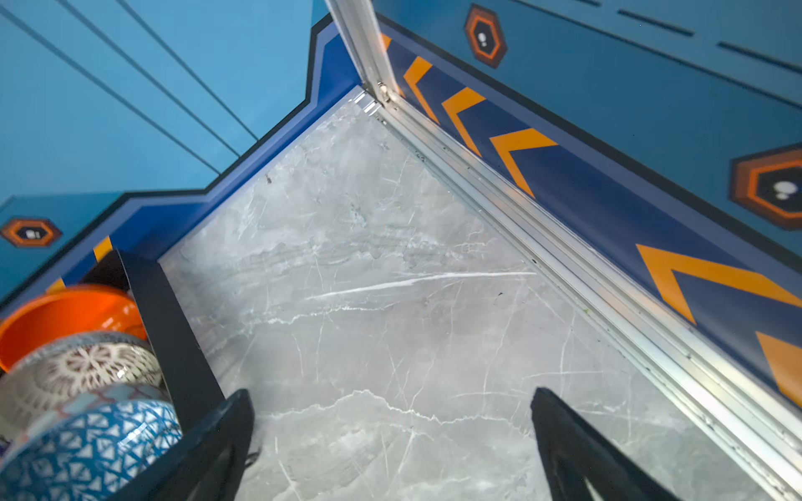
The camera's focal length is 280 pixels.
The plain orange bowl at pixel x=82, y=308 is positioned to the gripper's left.
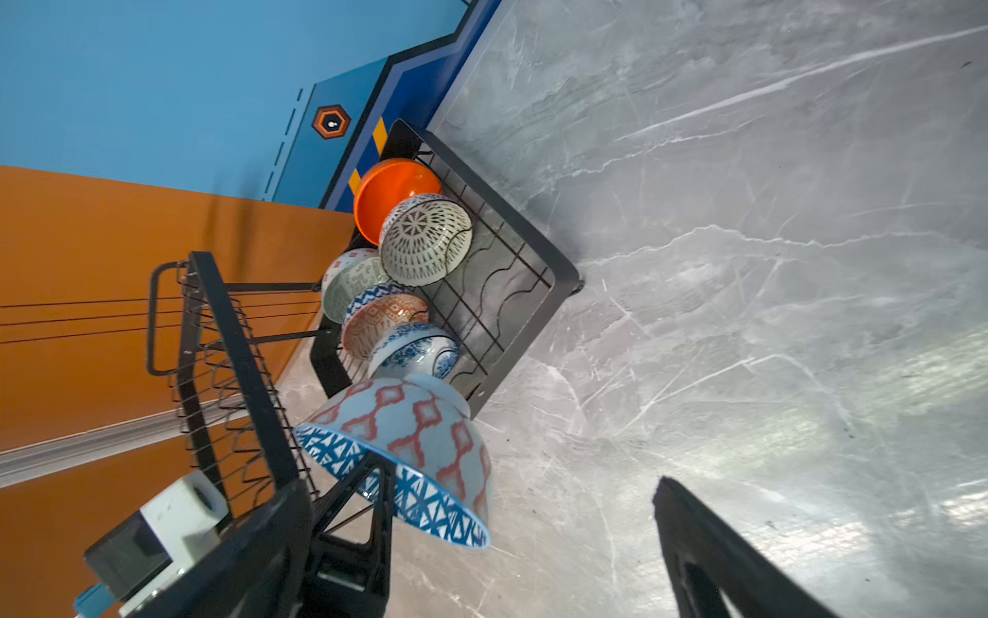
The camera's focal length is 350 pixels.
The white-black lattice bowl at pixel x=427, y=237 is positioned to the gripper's left.
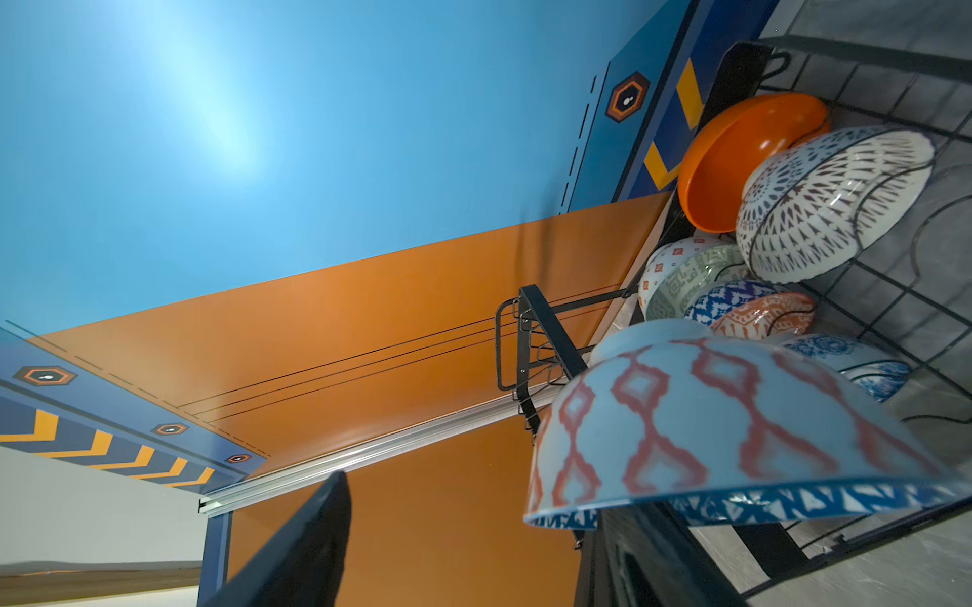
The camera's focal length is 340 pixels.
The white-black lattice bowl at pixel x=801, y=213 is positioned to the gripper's right.
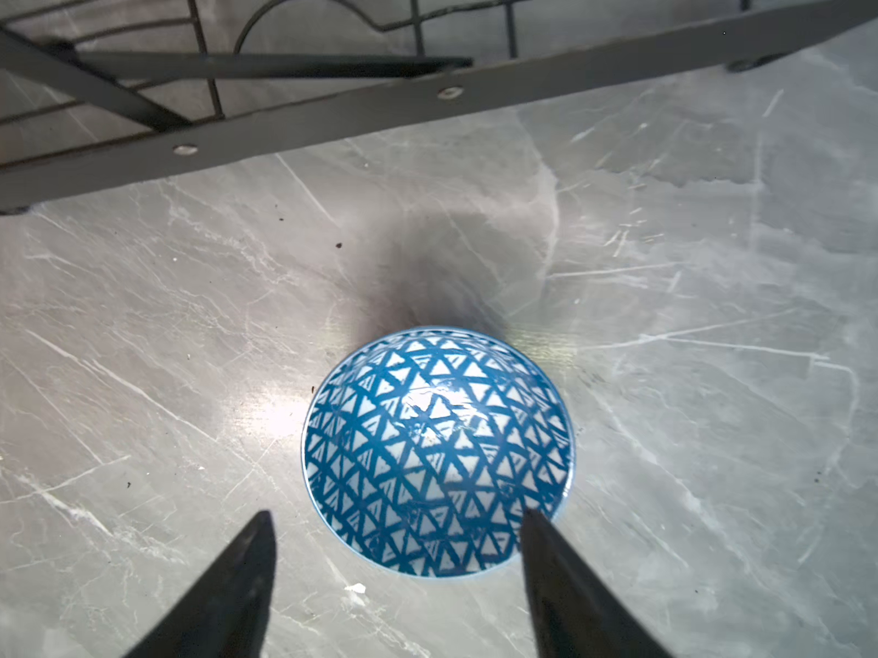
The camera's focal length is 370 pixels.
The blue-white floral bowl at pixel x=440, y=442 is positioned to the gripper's right.
